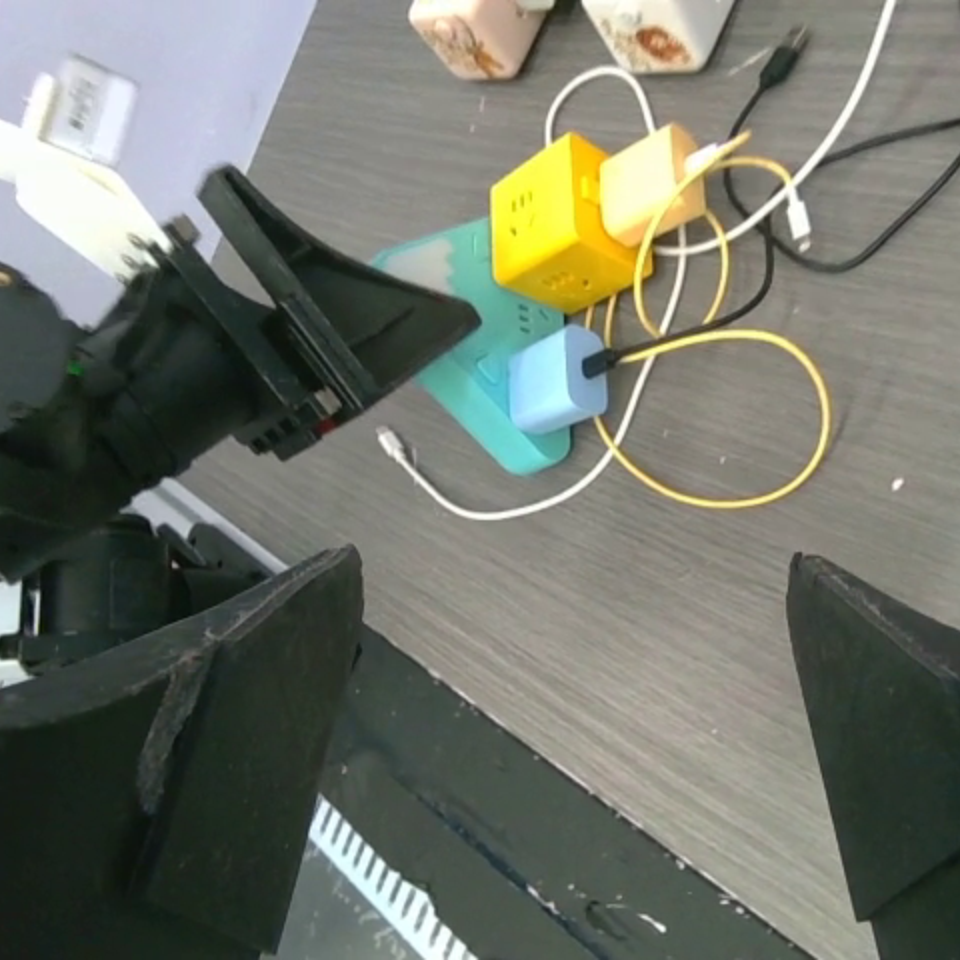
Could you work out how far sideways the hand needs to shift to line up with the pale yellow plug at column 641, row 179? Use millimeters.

Right by 28 millimeters.

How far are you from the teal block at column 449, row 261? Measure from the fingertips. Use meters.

About 0.283 meters.

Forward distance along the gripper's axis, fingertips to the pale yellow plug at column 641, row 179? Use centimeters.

About 25.6 centimeters.

